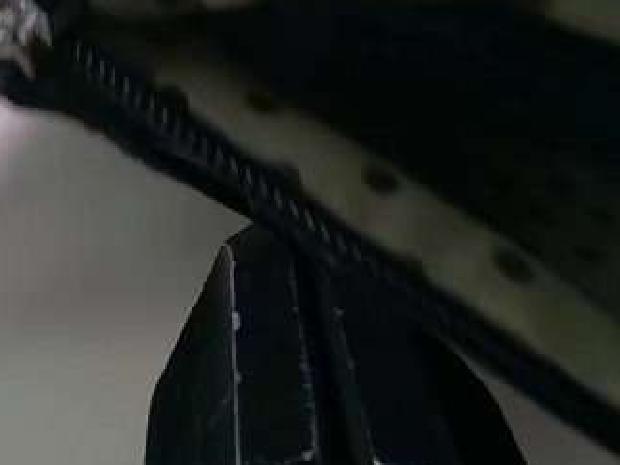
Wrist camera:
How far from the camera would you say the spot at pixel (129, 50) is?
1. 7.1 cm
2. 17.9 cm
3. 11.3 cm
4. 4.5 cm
1

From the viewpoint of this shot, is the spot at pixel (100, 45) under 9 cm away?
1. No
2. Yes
2

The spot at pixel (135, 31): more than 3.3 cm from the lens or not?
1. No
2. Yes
2

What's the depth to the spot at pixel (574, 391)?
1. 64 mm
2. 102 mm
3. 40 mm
1

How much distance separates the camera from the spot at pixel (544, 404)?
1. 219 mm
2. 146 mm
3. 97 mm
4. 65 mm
4

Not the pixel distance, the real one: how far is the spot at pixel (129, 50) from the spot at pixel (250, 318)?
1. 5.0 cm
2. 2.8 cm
2

